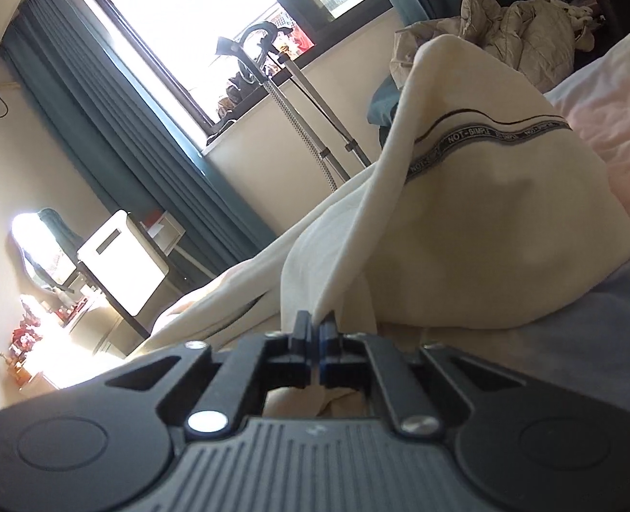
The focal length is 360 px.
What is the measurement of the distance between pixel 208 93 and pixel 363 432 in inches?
80.93

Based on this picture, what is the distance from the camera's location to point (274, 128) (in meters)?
1.618

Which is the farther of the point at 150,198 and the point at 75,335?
the point at 150,198

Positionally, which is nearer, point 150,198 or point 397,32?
point 397,32

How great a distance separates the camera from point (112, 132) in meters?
1.631

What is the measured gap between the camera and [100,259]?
3.914ft

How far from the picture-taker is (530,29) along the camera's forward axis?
776 mm

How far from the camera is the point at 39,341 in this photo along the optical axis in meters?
1.055

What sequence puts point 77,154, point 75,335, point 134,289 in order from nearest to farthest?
point 75,335 → point 134,289 → point 77,154

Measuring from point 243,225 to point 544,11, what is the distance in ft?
5.396

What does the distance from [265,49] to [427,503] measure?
51.04 inches

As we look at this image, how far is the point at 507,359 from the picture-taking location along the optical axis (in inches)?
8.82

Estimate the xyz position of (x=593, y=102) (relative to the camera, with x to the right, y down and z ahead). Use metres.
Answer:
(0.361, -0.190, 0.329)

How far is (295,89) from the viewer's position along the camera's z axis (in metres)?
1.508

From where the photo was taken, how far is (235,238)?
190.2 cm

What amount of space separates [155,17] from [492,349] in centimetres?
212.1

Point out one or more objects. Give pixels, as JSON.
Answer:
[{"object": "window", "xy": [207, 5]}]

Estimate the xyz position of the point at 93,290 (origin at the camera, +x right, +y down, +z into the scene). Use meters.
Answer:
(-0.914, 0.157, 1.282)
